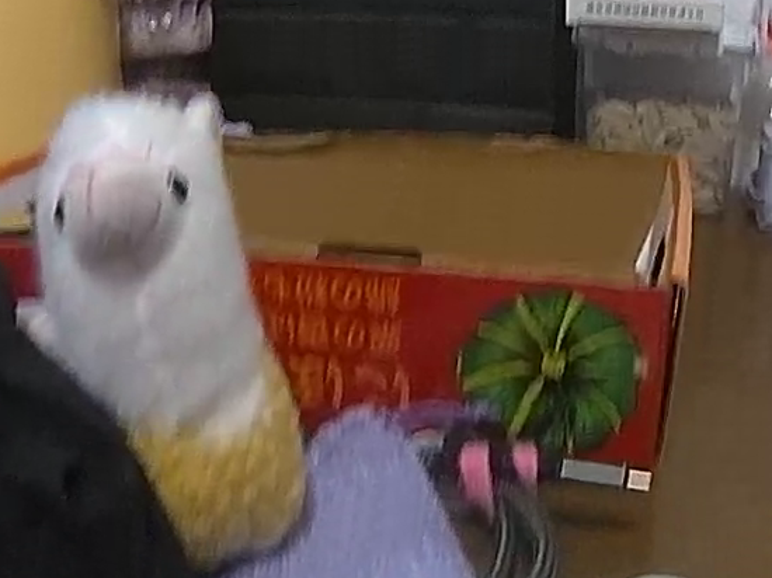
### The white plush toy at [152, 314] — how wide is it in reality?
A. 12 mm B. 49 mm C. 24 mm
B.

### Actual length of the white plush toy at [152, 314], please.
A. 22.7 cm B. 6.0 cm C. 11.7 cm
C.

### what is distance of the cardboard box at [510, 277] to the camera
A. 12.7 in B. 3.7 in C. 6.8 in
A.

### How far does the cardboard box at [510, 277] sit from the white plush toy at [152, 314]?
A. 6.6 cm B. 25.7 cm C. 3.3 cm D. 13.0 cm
D.

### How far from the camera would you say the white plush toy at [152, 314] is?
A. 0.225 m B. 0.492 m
A.

